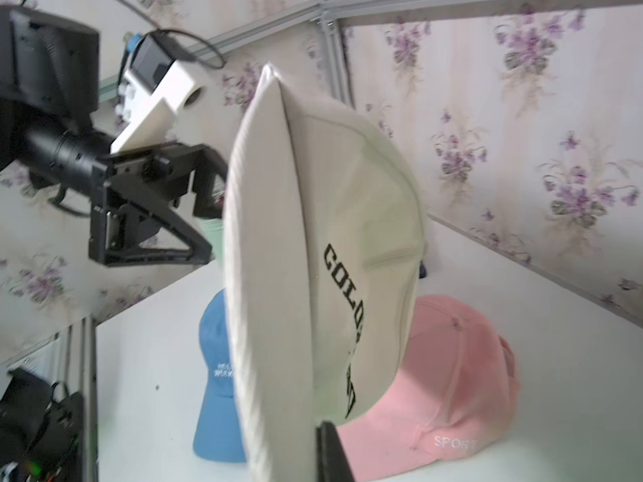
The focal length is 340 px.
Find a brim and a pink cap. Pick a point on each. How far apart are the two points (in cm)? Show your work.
Brim: at (218, 442), depth ≈ 44.4 cm
Pink cap: at (444, 410), depth ≈ 36.4 cm
Offset across the image ≈ 27.2 cm
Depth offset = 44.4 − 36.4 = 8.0 cm
Distance = √(offset across the image² + depth offset²) = √(27.2² + 8.0²) = 28.4 cm
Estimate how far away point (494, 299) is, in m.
0.531
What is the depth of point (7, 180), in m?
0.617
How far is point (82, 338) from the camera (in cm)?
72.0
